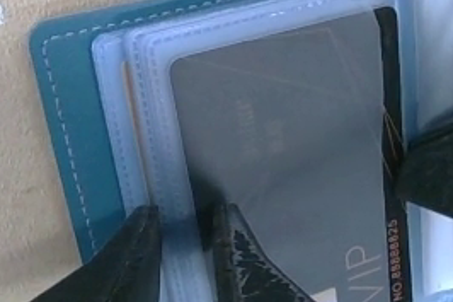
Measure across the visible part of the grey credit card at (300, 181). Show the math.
Physical size: about 5.2 cm
Edge pixels: (195, 202), (399, 163)
Size in pixels = sqrt((399 - 195)^2 + (202 - 163)^2) = 208 px
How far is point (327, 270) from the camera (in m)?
0.167
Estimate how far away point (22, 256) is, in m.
0.154
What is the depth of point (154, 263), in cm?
12.2
